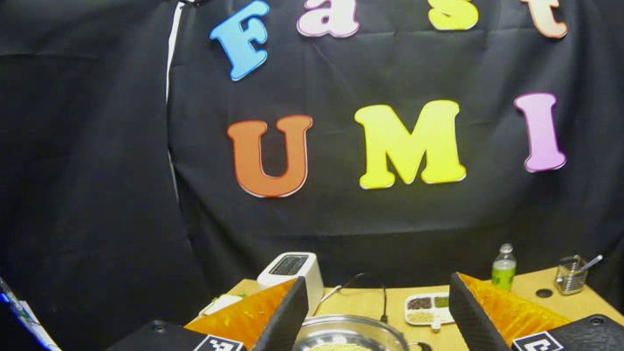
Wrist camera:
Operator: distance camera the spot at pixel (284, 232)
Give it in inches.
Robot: roughly 36in
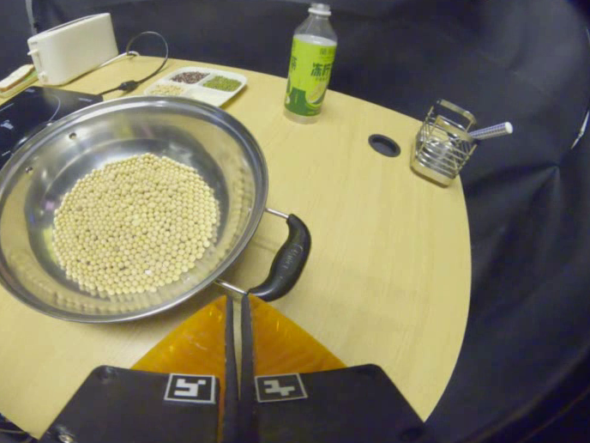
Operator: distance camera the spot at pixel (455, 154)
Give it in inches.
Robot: roughly 13in
